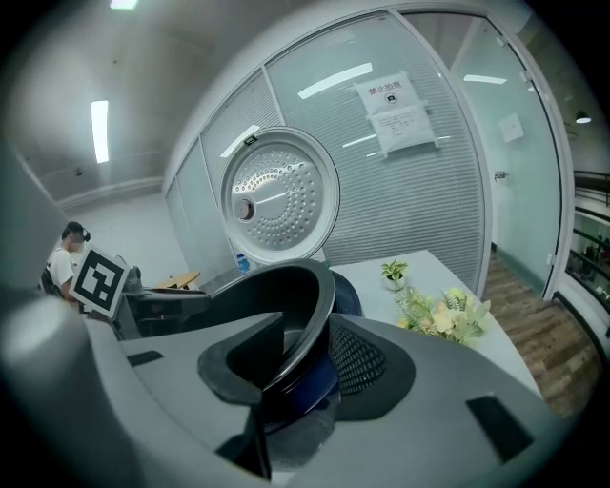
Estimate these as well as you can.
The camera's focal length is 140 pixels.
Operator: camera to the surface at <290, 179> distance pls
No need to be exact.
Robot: 10 in
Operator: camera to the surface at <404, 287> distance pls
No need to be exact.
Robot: 15 in
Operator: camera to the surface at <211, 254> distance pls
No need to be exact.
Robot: 74 in
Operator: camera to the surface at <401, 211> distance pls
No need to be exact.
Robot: 28 in
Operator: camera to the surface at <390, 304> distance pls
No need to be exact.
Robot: 14 in
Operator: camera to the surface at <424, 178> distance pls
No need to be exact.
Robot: 24 in
